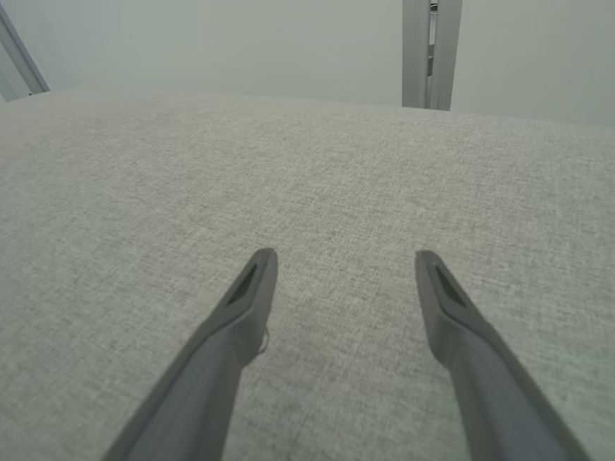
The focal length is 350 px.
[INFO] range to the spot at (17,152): 27 centimeters.
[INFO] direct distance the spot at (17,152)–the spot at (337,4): 44 centimeters.
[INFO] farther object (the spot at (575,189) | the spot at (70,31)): The spot at (70,31).
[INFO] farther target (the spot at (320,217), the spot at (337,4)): The spot at (337,4).
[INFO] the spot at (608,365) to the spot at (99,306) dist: 17 centimeters.
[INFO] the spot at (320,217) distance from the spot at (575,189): 11 centimeters.
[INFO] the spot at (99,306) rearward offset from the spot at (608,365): 5 centimeters.
